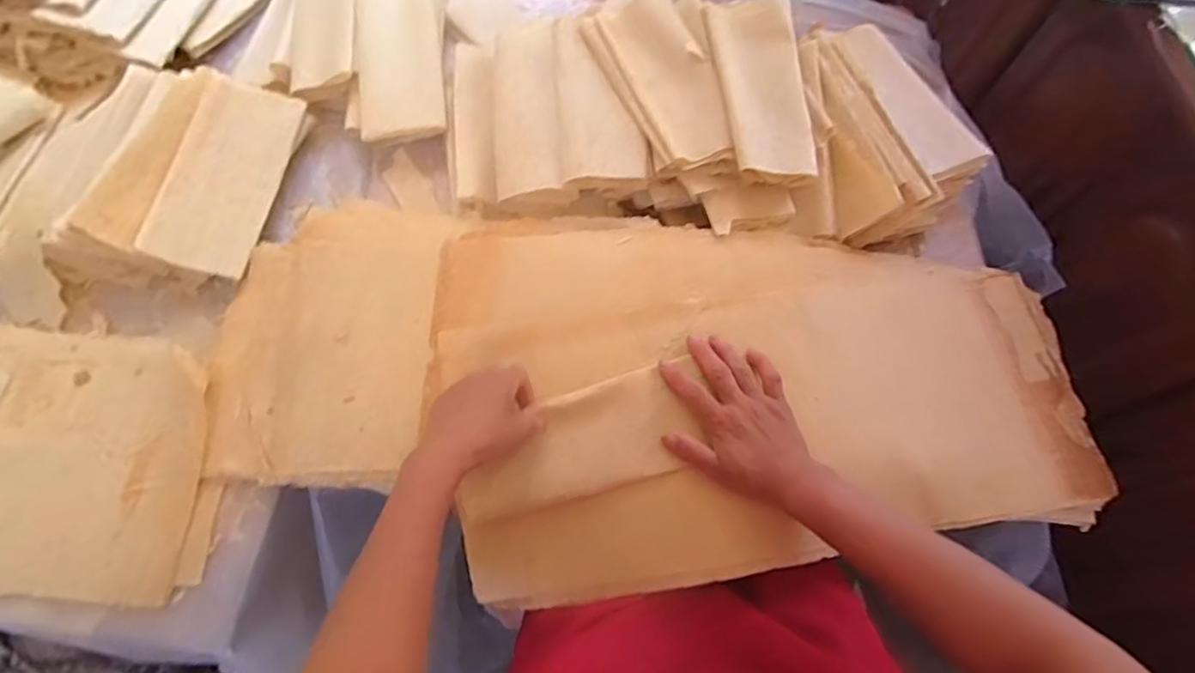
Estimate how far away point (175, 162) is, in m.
0.712
